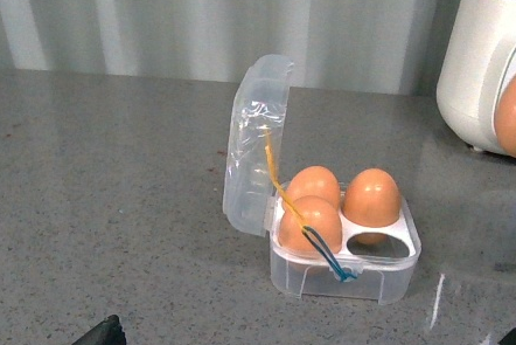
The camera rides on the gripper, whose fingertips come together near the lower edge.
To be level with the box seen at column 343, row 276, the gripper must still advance 16.0 cm.
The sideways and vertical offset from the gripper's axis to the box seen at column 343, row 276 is 3.5 cm right and 9.7 cm down.
